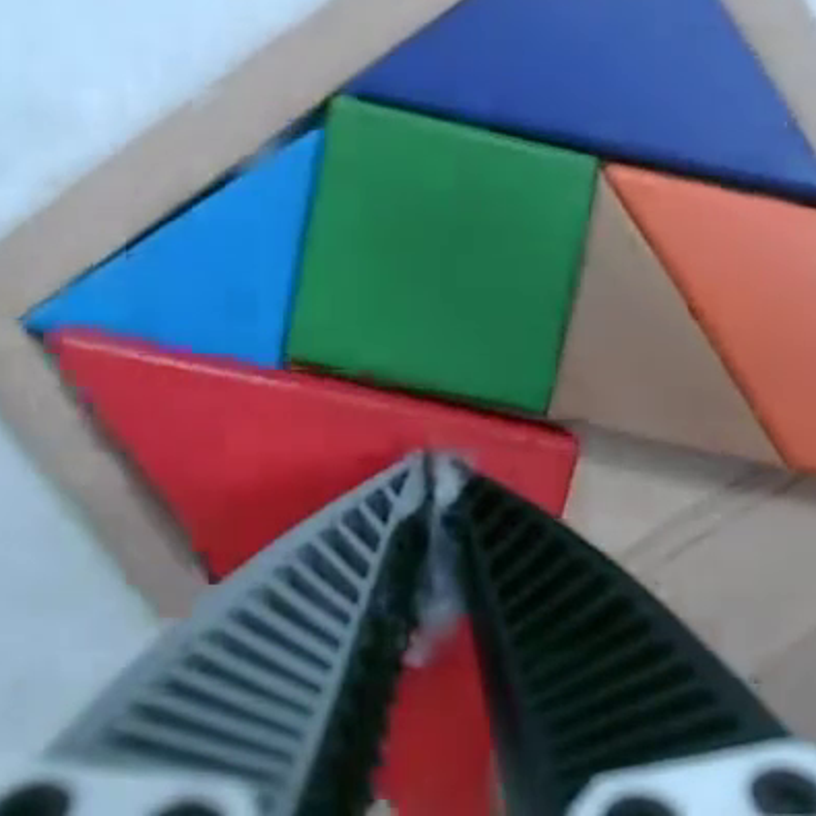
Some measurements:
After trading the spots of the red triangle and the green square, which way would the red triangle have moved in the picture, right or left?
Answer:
right
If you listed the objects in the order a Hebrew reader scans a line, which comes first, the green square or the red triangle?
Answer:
the green square
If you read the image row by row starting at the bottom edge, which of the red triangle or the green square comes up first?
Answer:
the red triangle
